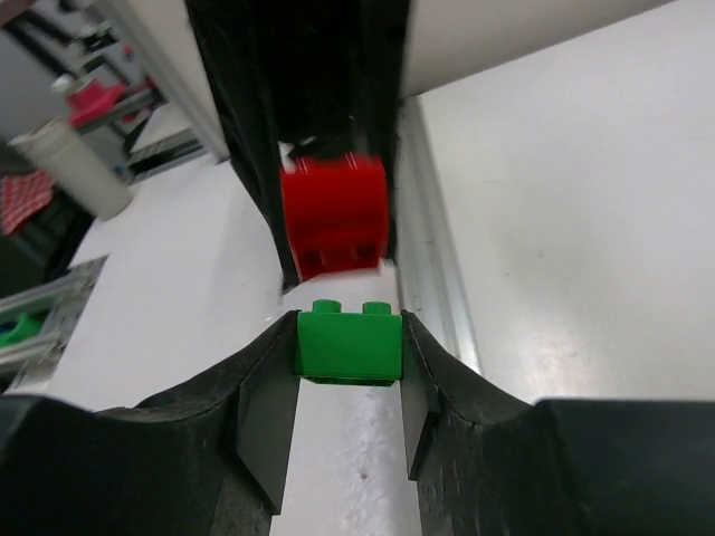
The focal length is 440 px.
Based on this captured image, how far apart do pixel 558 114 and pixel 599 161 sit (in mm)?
112

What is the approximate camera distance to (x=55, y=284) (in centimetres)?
75.4

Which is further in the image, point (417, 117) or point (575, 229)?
point (417, 117)

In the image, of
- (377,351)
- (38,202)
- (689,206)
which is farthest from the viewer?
(38,202)

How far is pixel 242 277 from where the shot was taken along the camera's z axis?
0.594 meters

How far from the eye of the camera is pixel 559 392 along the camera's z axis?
353 millimetres

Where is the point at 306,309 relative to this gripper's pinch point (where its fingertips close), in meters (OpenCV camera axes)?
(-0.065, 0.033, 0.363)

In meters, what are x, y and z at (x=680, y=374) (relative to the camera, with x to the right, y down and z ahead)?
(0.237, 0.083, 0.328)

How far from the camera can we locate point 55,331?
2.224ft

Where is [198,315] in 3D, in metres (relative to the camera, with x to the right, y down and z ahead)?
(-0.224, 0.067, 0.578)

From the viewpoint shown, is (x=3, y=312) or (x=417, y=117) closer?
(x=417, y=117)

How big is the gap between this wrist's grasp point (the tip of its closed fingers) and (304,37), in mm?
114

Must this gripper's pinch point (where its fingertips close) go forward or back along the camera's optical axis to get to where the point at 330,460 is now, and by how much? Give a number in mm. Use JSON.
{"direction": "forward", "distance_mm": 235}

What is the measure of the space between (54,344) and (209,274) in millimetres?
271

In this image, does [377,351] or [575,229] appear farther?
[575,229]

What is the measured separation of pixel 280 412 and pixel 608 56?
694 mm

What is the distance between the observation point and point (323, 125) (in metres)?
0.208

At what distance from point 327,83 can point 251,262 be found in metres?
0.446

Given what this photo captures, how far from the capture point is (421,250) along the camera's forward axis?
51.0cm

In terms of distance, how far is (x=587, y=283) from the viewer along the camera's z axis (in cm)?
40.4

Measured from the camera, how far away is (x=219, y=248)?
0.657 m

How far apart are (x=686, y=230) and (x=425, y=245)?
0.254 metres

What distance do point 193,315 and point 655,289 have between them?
52.5 cm

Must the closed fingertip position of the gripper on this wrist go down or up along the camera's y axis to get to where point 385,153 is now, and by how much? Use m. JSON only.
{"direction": "up", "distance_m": 0.061}

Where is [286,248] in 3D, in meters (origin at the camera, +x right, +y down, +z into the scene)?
(-0.030, -0.006, 0.164)

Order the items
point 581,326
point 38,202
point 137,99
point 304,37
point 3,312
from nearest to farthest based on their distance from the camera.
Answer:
1. point 304,37
2. point 581,326
3. point 3,312
4. point 137,99
5. point 38,202

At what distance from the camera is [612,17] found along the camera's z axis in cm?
69.4
